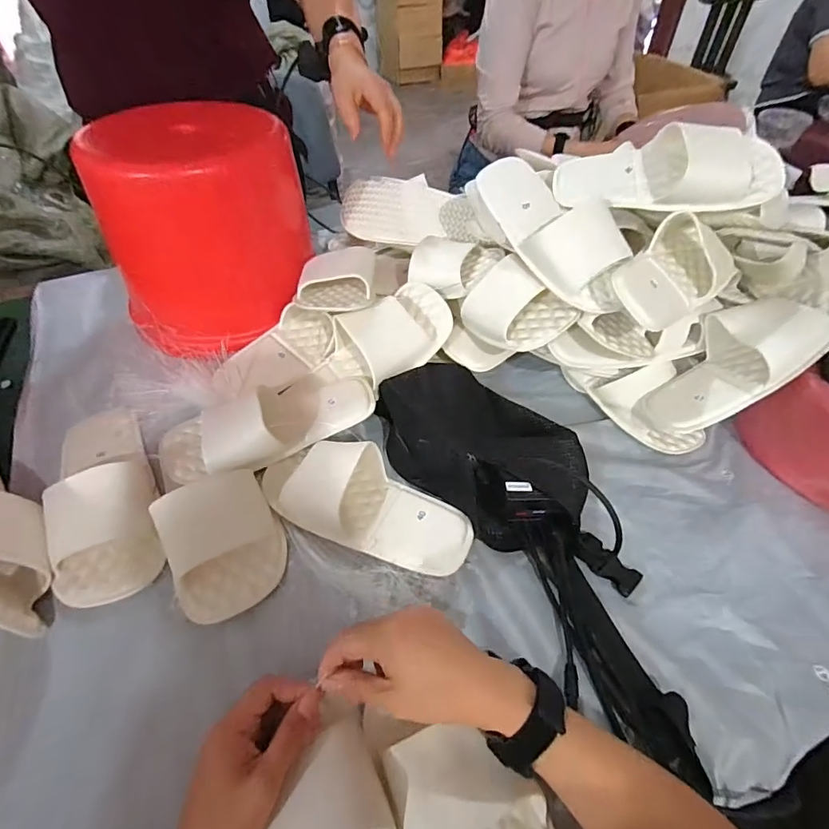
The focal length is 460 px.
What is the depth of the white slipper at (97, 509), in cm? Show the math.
Edges: (90, 417), (112, 603)
True span parallel to the image plane ≈ 19.0 cm
Span in pixels = √((112 - 90)² + (603 - 417)²) = 187 px
Depth = focal length × true span / span in pixels = 460 × 19.0 / 187 = 46.7 cm
